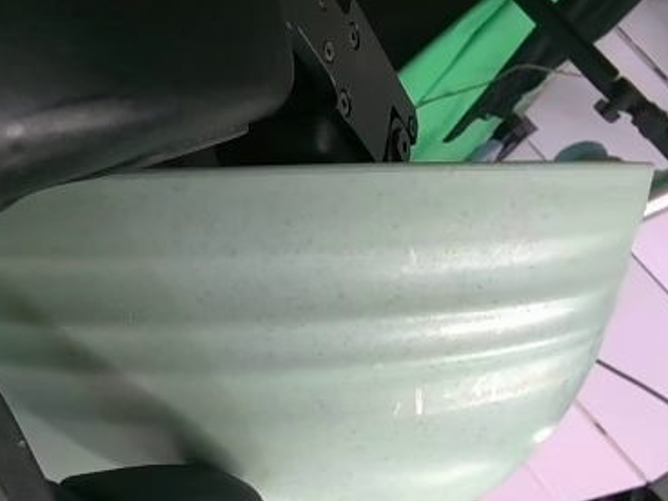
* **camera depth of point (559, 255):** 11 centimetres
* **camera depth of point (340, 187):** 9 centimetres
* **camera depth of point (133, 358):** 10 centimetres
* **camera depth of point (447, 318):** 10 centimetres
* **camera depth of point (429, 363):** 10 centimetres
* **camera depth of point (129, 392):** 10 centimetres
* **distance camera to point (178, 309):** 9 centimetres
